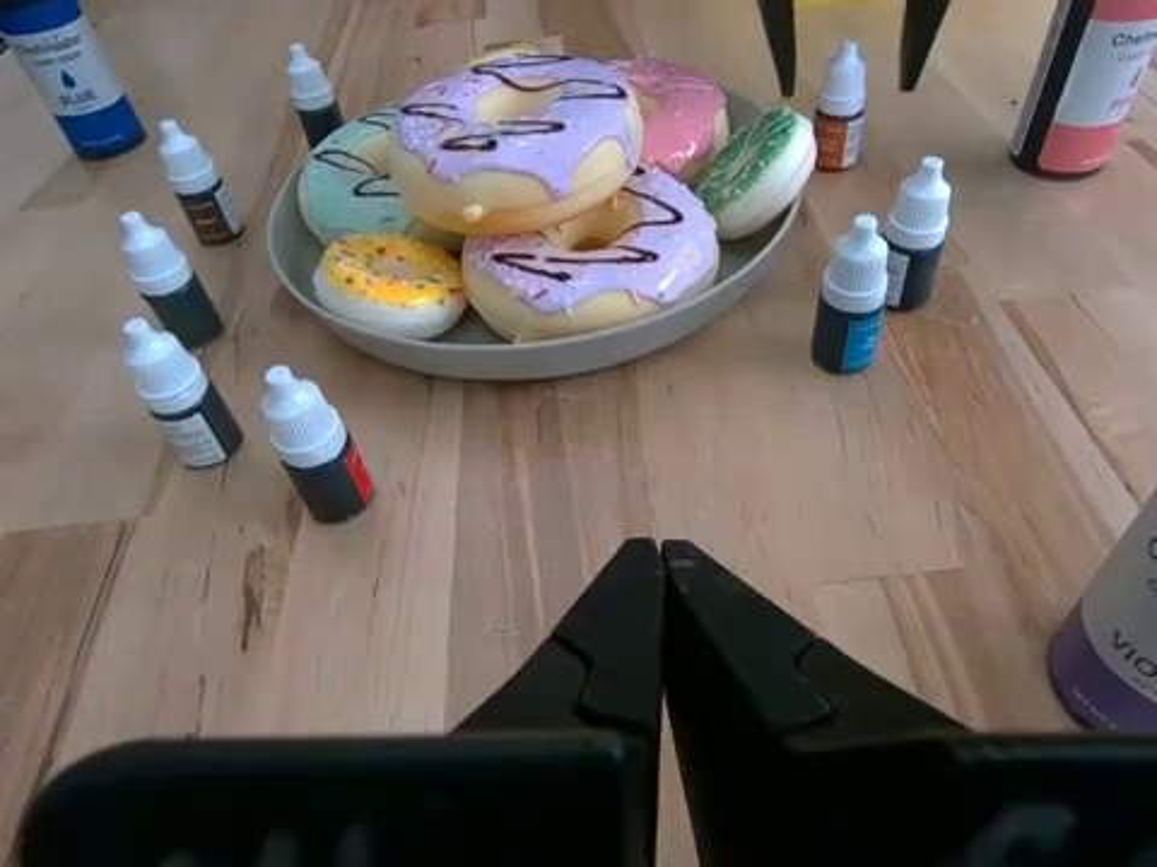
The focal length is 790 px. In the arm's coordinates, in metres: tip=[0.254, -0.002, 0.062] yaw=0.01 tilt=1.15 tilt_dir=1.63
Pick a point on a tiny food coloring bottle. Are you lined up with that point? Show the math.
Tiny food coloring bottle: at (184, 400)
Where the gripper would land if it went straight down: (675, 781)
Gap right in the picture ≈ -0.126 m
Gap up in the picture ≈ 0.096 m
Picture right, in the arm's axes = (cos(yaw), sin(yaw)) = (cos(0.01), sin(0.01)) = (1.000, 0.010)
Picture up, in the arm's axes = (-sin(yaw), cos(yaw)) = (-0.010, 1.000)
Move = gap right * picture right + gap up * picture up = -0.126 * (1.000, 0.010) + 0.096 * (-0.010, 1.000) = (-0.127, 0.095) m
Goal = tip + move = (0.254, -0.002) + (-0.127, 0.095) = (0.127, 0.093) m
Length of the move = sqrt((-0.127)^2 + 0.095^2) = 0.159 m
Lined up (within 0.02 m)? 0.159 >= 0.02, so no
